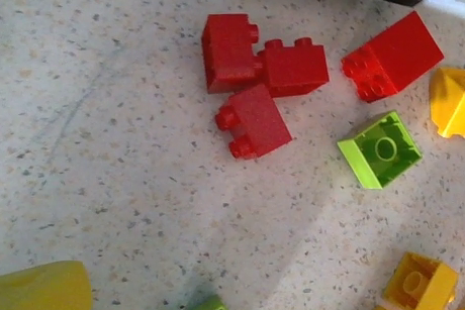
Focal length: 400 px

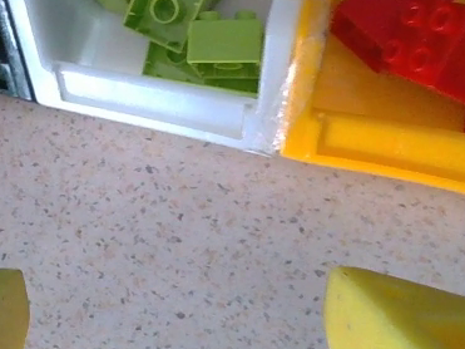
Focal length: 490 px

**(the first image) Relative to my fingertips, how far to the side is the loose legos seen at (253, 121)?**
left by 1.4 cm

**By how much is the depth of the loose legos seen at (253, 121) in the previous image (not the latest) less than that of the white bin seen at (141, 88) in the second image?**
3.9 cm

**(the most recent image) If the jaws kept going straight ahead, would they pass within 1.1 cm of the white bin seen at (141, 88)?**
no

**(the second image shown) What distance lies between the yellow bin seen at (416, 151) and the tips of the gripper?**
13.9 cm

